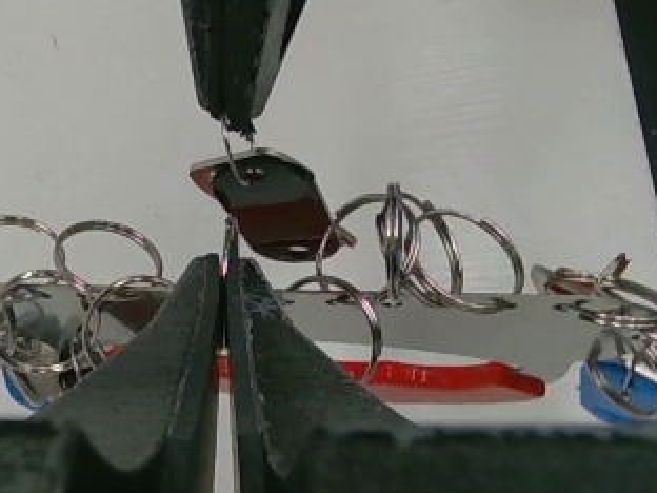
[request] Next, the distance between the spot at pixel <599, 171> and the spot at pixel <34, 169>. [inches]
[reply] 12.8
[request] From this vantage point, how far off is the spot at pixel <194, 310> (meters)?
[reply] 0.115
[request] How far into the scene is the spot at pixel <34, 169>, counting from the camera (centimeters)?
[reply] 49.6
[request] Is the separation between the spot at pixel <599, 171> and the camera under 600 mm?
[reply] Yes.
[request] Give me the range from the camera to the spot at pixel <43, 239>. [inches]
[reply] 18.7
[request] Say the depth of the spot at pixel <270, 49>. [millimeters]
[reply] 150
